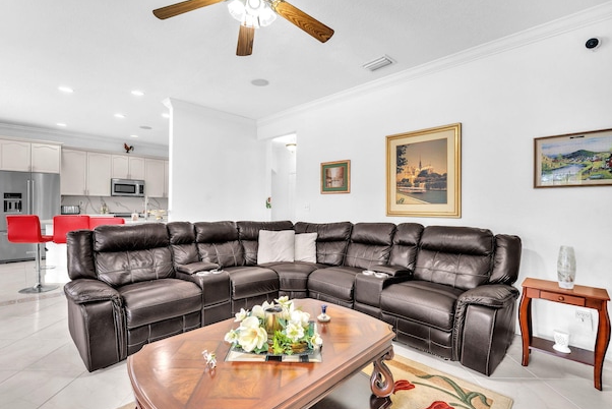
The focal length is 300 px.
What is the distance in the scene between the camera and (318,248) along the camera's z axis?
13.3ft

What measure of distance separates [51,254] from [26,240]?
64 centimetres

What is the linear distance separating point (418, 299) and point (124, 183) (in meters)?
7.28

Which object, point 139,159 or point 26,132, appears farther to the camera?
point 139,159

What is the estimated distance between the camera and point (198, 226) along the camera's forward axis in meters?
3.66

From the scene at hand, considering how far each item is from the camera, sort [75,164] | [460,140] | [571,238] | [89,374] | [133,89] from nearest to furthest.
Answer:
[89,374]
[571,238]
[460,140]
[133,89]
[75,164]

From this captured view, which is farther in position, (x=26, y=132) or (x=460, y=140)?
(x=26, y=132)

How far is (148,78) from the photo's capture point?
3794 mm

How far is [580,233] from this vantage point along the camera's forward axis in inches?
103

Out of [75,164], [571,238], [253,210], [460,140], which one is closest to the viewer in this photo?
[571,238]

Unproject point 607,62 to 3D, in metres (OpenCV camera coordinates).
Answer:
(2.46, -1.16, 2.51)

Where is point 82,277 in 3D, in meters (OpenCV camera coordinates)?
(-2.00, 0.65, 2.66)

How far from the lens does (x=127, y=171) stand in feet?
24.3

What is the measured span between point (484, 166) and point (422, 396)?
2297 mm

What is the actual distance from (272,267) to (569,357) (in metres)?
2.73

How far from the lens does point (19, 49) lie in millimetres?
3071

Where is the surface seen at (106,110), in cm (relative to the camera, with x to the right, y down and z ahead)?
(-341, -160, 508)

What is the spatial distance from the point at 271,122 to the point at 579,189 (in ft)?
14.1

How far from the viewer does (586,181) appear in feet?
8.47

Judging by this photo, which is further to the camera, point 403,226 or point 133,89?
point 133,89

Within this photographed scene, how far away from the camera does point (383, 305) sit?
2715 millimetres

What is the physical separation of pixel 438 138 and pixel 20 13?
4.12m

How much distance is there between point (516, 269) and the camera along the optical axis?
8.54 feet
